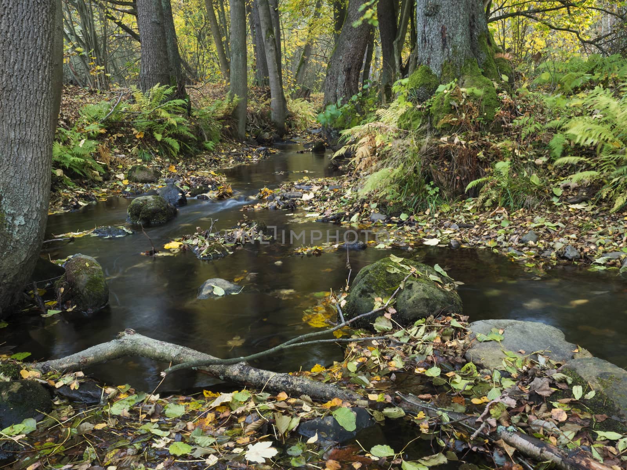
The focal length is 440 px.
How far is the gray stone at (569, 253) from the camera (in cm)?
535.5
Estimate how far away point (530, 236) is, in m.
5.85
